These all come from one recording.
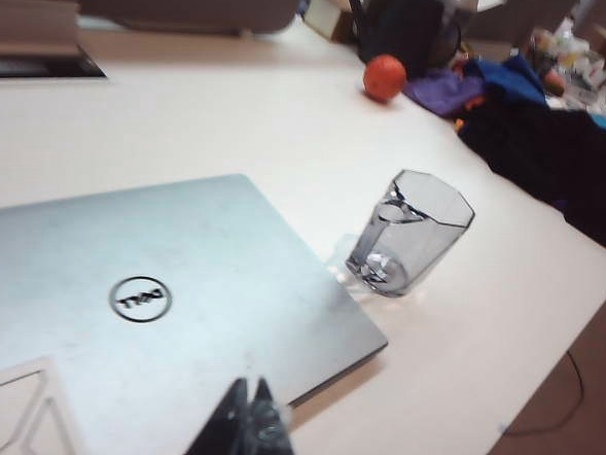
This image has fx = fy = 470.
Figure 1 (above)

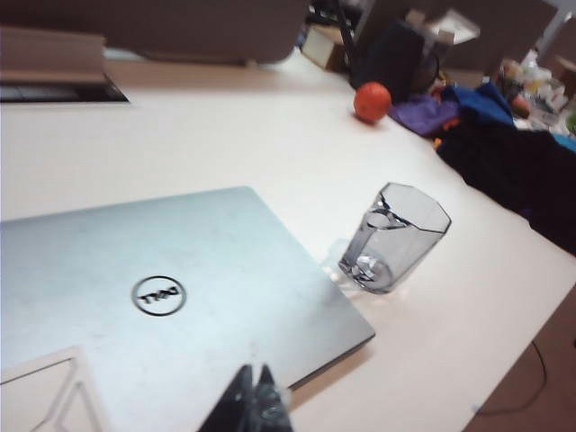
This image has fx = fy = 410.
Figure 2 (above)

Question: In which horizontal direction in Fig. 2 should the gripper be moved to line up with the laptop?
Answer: Left.

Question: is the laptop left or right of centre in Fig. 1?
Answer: Left.

